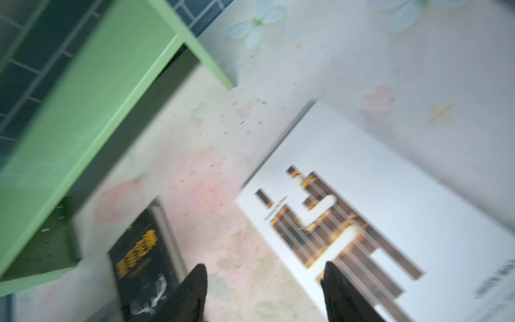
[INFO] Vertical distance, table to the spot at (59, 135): 5.0 in
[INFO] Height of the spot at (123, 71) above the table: 5.0 in
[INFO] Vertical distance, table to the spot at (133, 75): 5.0 in
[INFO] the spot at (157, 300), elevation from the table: 0.7 in
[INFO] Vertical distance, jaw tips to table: 6.4 in
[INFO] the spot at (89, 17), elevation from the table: 5.0 in
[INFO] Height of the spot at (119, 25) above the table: 5.0 in
